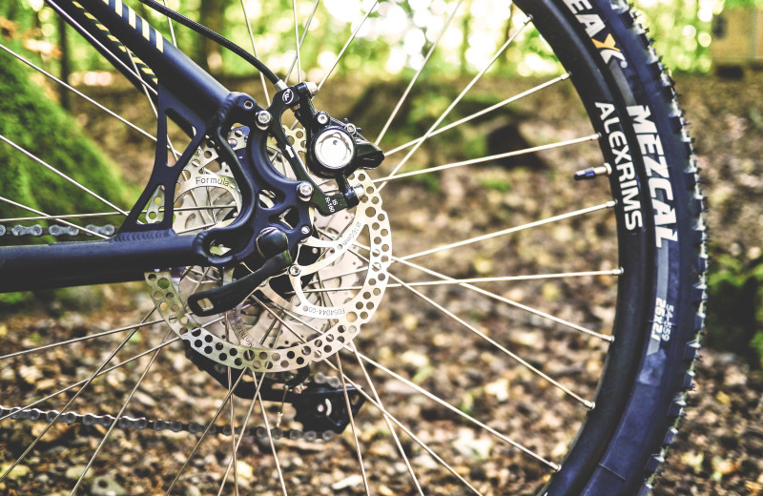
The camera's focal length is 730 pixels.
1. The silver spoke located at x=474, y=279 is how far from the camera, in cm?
Around 52.4 cm.
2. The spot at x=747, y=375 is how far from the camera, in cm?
Around 74.7 cm.
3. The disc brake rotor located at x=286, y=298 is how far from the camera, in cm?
Around 52.9 cm.
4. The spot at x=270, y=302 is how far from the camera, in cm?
Around 53.1 cm.
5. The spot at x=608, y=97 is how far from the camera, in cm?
Around 51.6 cm.
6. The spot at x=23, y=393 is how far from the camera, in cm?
Around 66.9 cm.
